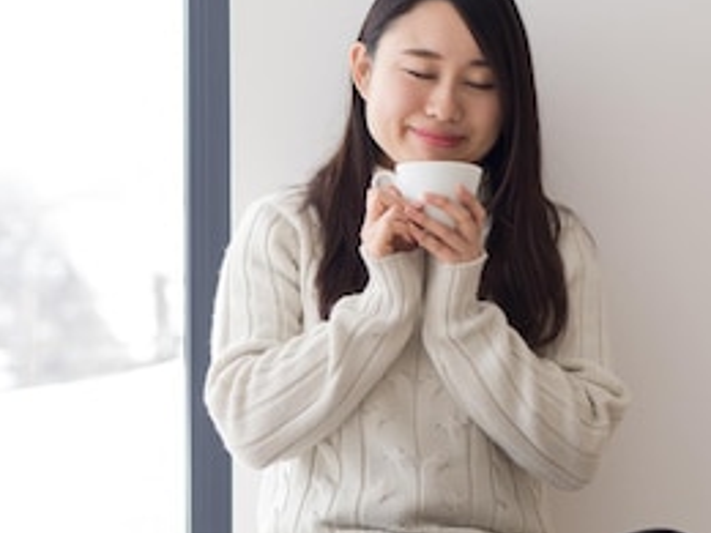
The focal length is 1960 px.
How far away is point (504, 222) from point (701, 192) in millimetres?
293

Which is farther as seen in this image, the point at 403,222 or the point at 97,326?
the point at 97,326

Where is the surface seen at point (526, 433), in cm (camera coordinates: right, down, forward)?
(18, 17, 207)

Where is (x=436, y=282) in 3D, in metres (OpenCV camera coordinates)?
(0.08, 0.02, 2.06)

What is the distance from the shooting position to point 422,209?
2.03 metres

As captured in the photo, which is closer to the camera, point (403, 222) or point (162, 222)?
point (403, 222)

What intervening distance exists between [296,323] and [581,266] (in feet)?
1.06

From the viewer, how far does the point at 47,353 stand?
2501 mm

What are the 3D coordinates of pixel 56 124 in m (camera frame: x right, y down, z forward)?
(-0.38, -0.18, 2.51)

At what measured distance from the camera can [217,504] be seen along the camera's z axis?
94.1 inches

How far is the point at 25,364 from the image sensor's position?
250 centimetres

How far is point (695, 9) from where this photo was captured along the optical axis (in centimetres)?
236

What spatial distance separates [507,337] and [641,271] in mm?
334

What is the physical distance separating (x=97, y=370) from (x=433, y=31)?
66cm

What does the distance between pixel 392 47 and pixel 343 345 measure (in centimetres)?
35

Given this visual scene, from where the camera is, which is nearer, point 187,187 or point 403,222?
point 403,222

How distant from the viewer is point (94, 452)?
2496 mm

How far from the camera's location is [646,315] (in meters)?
2.34

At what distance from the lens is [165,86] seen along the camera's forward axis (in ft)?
8.20

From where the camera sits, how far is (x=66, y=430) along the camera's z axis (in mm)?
2502

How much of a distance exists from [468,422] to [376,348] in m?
0.15
